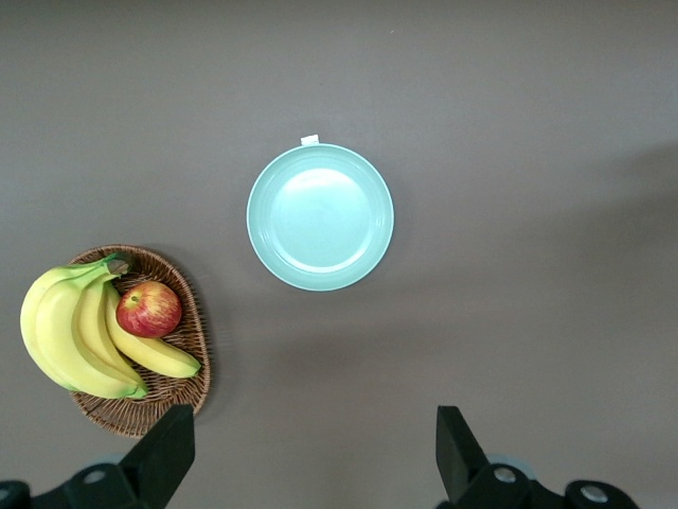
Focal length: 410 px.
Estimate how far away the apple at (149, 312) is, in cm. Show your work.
Physical size ~ 7.3 cm
Edge pixels: (149, 281), (149, 337)
Size in pixels = 337 - 281 = 56 px
Distance from the camera = focal length * physical size / size in pixels = 410 * 7.3 / 56 = 53.4 cm
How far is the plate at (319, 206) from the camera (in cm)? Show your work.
Physical size ~ 19.6 cm
Edge pixels: (268, 165), (371, 268)
Size in pixels = sqrt((371 - 268)**2 + (268 - 165)**2) = 146 px
Distance from the camera = focal length * physical size / size in pixels = 410 * 19.6 / 146 = 55.0 cm
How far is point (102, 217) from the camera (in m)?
0.57
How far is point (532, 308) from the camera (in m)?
0.59
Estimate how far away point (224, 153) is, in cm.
56.2
